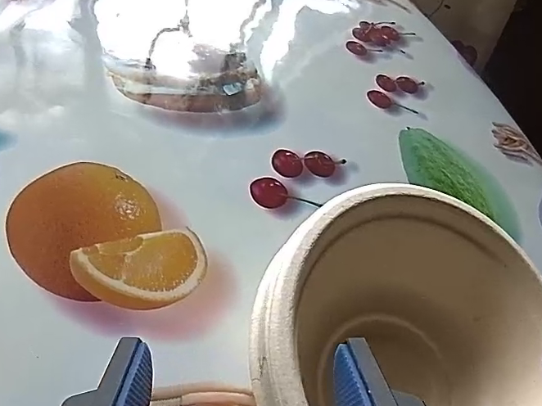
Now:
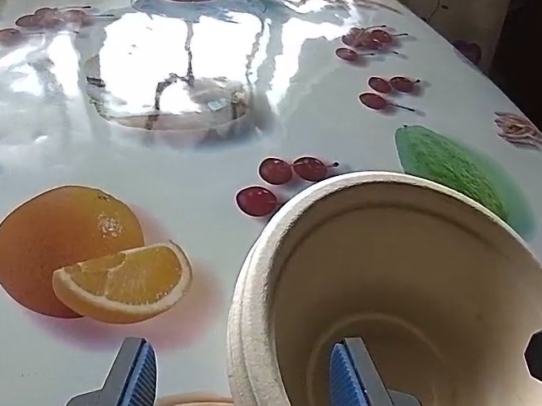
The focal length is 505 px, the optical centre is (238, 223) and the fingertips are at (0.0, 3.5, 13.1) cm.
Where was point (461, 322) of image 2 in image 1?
[460, 327]
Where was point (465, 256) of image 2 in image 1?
[472, 268]
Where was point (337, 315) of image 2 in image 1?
[348, 316]
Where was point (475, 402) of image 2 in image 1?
[469, 402]
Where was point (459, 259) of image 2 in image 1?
[466, 270]
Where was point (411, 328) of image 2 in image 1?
[415, 330]
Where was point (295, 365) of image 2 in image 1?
[309, 362]
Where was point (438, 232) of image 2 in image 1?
[450, 244]
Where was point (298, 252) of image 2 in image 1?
[324, 257]
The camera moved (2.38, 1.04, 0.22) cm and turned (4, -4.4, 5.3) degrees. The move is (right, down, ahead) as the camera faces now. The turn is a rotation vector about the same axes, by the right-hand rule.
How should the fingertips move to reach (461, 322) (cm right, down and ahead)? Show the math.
Match in image 1: (460, 327)
Lens distortion: large, but it mostly cancels out here
Without the rotation = (460, 327) rotated by (-4, 4.4, -5.3) degrees = (523, 345)
Parallax in x = 523 - 461 = 62 px
Pixels from centre = 523 - 238 = 285 px
Depth = (focal length * move right - pixels from centre * move ahead) / parallax = (505 * 2.38 - 285 * 0.22) / 62 = (1201.9 - 62.7) / 62 = 1139.2 / 62 = 18.4 cm
Right of the camera: about 8.8 cm
Down from the camera: about 4.0 cm
Offset = (right, down, depth) - fingertips = (8.8, 4.0, 18.4) - (0.0, 3.5, 13.1) = (8.8, 0.5, 5.3) cm
Would the fingertips close on that exact spot? no
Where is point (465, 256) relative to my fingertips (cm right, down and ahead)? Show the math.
Match in image 1: (472, 268)
Lens distortion: large, but it mostly cancels out here
Without the rotation = (472, 268) rotated by (-4, 4.4, -5.3) degrees = (528, 282)
Parallax in x = 528 - 465 = 63 px
Pixels from centre = 528 - 238 = 290 px
Depth = (focal length * move right - pixels from centre * move ahead) / parallax = (505 * 2.38 - 290 * 0.22) / 63 = (1201.9 - 63.8) / 63 = 1138.1 / 63 = 18.1 cm
Right of the camera: about 8.8 cm
Down from the camera: about 1.3 cm
Offset = (right, down, depth) - fingertips = (8.8, 1.3, 18.1) - (0.0, 3.5, 13.1) = (8.8, -2.2, 5.0) cm
Would the fingertips close on that exact spot? no
